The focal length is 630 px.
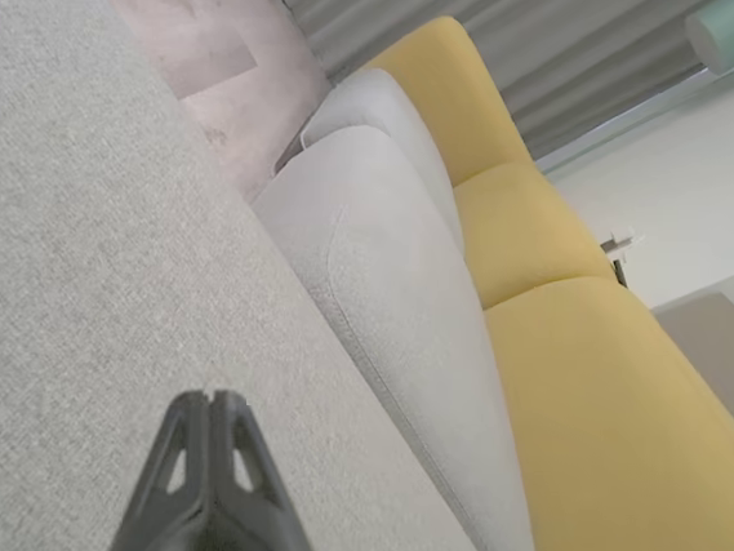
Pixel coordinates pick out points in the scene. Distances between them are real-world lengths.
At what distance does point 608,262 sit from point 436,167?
0.70 metres

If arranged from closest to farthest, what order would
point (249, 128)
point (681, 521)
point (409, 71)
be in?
point (681, 521)
point (249, 128)
point (409, 71)

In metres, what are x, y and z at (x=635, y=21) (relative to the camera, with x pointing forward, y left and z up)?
(3.536, -1.237, 1.196)

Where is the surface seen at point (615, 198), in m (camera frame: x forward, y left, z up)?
(2.797, -0.937, 0.286)

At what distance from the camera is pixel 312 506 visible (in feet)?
0.87

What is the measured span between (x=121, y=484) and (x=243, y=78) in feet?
6.59

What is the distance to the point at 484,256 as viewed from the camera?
204.8 centimetres

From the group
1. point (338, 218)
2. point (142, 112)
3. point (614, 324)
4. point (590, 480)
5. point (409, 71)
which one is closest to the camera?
point (142, 112)

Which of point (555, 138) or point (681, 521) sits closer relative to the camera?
point (681, 521)

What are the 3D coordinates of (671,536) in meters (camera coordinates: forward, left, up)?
(0.915, -0.403, -0.352)

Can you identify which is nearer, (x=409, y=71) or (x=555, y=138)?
(x=409, y=71)

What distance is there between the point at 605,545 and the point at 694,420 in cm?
30.0

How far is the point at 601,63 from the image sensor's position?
3.60m

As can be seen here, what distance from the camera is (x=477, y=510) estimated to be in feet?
2.41

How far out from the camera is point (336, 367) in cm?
40.2

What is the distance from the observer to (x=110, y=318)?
0.20m

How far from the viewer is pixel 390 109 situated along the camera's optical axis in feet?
6.75

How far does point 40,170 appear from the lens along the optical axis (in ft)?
0.68

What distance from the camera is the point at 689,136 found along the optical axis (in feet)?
9.74

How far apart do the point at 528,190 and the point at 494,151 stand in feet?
1.59

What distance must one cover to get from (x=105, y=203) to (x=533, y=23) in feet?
11.88

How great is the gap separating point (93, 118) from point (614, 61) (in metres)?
3.70

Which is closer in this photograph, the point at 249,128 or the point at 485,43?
the point at 249,128
